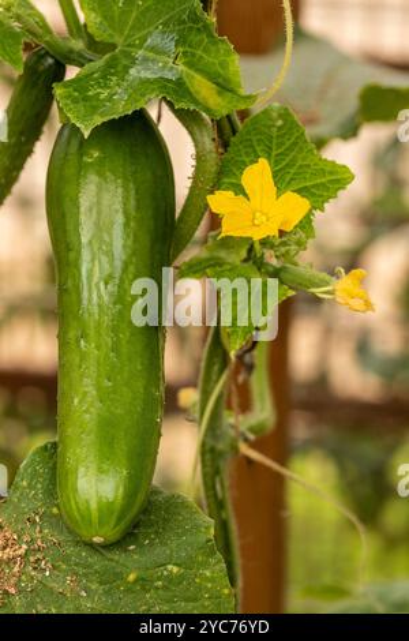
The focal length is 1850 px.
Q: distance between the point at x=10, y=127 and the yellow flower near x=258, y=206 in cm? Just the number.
12.4

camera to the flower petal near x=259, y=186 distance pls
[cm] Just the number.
73.9

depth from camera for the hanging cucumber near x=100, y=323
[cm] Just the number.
74.7

